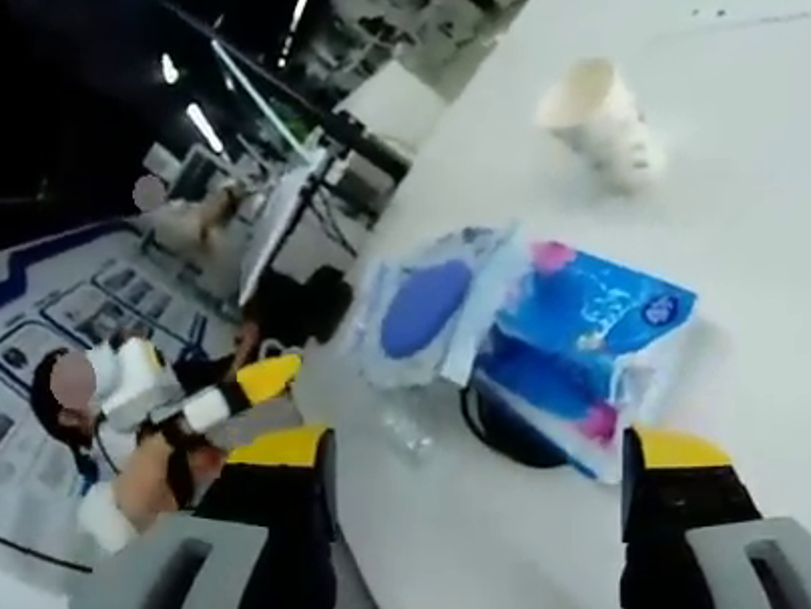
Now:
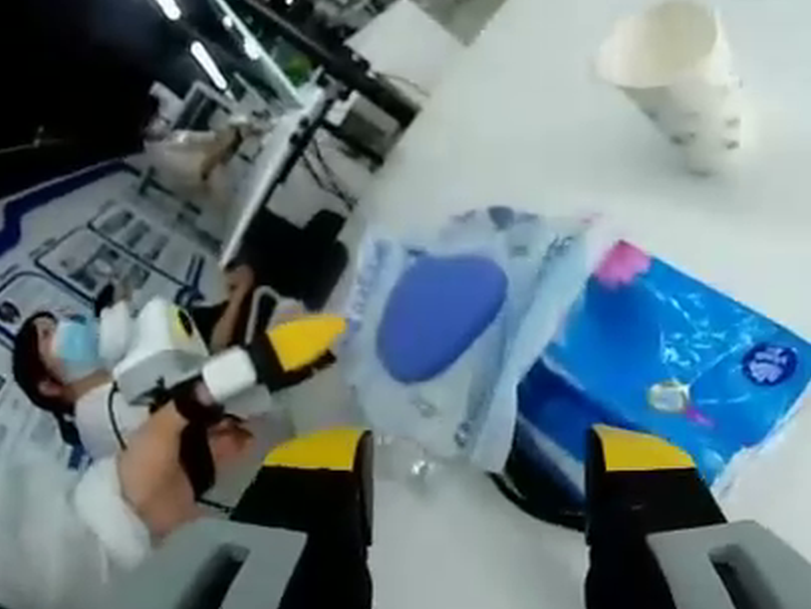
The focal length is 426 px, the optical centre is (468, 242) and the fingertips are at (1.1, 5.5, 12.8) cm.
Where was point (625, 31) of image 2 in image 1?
[557, 86]
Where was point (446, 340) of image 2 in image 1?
[429, 323]
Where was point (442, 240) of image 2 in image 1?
[427, 256]
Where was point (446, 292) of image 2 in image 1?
[429, 290]
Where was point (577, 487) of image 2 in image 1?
[537, 431]
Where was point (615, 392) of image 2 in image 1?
[550, 340]
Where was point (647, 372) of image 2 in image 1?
[575, 327]
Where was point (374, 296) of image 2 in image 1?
[376, 308]
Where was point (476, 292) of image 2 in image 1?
[450, 286]
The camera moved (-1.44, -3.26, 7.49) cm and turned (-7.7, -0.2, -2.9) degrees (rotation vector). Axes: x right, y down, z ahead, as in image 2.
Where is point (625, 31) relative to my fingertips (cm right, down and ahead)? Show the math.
Same point in image 1: (557, 86)
Lens distortion: too large to triangulate
Depth ≈ 20.2 cm
Right of the camera ≈ 8.6 cm
Down from the camera ≈ -11.6 cm
Offset = (right, down, depth) - fingertips = (8.6, -11.6, 20.2) - (1.1, 5.5, 12.8) = (7.5, -17.1, 7.4) cm
Would closing now pinch that exact spot? no
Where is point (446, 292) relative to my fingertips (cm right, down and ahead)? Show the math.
Same point in image 1: (429, 290)
Lens distortion: small
Without the rotation = (429, 290) rotated by (7.7, 0.2, 2.9) degrees = (430, 231)
Parallax in y = 231 - 292 = -61 px
Pixels from centre = 231 - 242 = -11 px
Depth = (focal length * move down - pixels from centre * move ahead) / parallax = (426 * (-3.26) - (-11) * 7.49) / (-61) = (-1388.76 - (-82.39)) / (-61) = -1306.37 / (-61) = 21.4 cm
Right of the camera = (x - centre x) * depth / focal length = (446 - 468) * 21.4 / 426 = -1.1 cm
Down from the camera = (y - centre y) * depth / focal length = (292 - 242) * 21.4 / 426 = 2.5 cm
Offset = (right, down, depth) - fingertips = (-1.1, 2.5, 21.4) - (1.1, 5.5, 12.8) = (-2.2, -3.0, 8.6) cm
Would closing now pinch that exact spot? no
